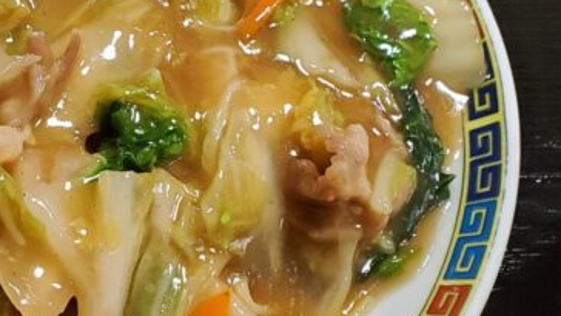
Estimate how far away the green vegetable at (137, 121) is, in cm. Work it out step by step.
Edge pixels: (87, 138), (189, 137)
Real span ≈ 2.2 cm
Apparent span = √((189 − 87)² + (138 − 137)²) = 102 px
Focal length ≈ 1160 px
Distance from the camera = focal length × real span ÷ apparent span = 1160 × 2.2 ÷ 102 = 25.0 cm
